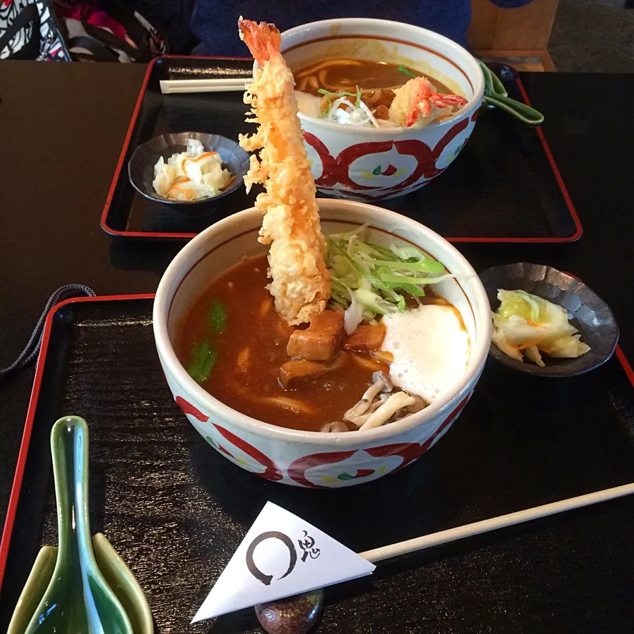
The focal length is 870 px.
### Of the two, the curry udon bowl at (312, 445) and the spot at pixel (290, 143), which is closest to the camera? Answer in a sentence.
It's the curry udon bowl at (312, 445).

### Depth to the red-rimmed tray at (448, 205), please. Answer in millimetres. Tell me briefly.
Roughly 700 millimetres from the viewpoint.

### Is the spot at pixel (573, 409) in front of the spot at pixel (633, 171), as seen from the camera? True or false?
True.

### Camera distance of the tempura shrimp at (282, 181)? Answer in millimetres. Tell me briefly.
Close to 499 millimetres.

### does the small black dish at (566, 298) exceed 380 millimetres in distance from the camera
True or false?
True.

